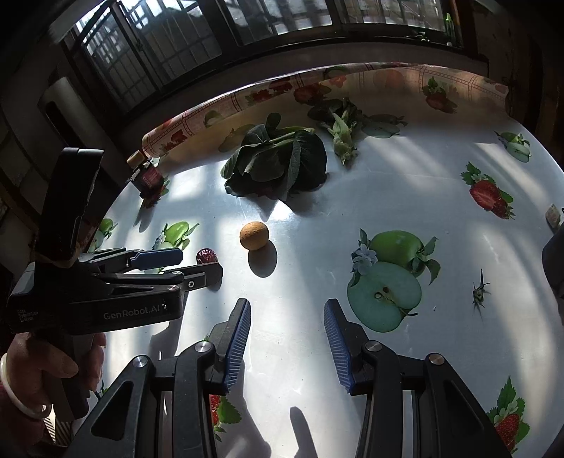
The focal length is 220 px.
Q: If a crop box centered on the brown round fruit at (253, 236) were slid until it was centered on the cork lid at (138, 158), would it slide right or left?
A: Left.
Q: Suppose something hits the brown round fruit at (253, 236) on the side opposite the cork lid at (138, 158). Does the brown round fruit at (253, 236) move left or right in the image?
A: Left.
